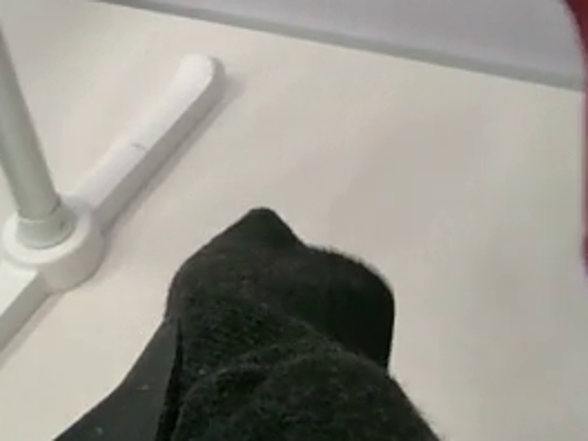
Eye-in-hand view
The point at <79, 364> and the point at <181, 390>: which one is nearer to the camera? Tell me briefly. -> It looks like the point at <181, 390> is nearer.
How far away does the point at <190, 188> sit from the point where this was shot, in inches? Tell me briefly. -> About 22.1 inches from the camera.
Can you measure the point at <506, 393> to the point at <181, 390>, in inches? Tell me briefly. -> They're about 14.4 inches apart.
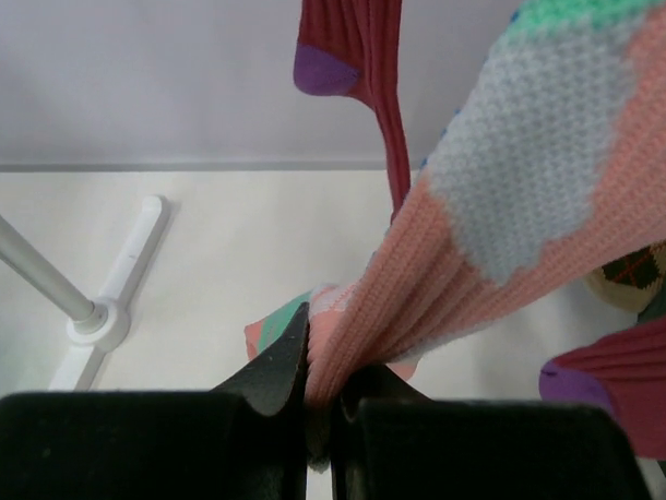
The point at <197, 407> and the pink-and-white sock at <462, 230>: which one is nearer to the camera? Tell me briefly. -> It looks like the point at <197, 407> is nearer.
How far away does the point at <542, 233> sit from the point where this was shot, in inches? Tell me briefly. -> About 2.8 inches from the camera.
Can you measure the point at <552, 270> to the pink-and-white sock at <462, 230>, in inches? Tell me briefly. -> They're about 0.9 inches apart.
